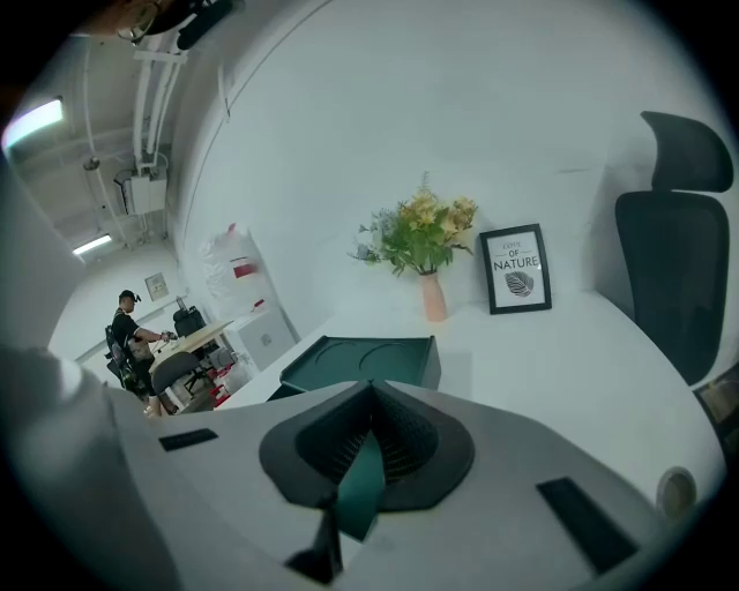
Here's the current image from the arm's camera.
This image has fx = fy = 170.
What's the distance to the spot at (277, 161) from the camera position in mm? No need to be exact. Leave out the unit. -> 577
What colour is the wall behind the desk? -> White
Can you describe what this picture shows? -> A fisheye view from a gripper shows a white desk with a dark green tray, a vase of flowers and a framed print, with a black office chair on the right and a person standing at another table in the background.
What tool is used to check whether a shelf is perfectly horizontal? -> A spirit level
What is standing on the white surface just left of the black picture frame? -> It is a pinkish-orange vase filled with flowers.
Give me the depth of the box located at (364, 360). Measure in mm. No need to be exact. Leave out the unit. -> 268
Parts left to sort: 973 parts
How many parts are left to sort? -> There are 973 parts left to sort.
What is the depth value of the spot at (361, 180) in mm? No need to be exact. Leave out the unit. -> 472
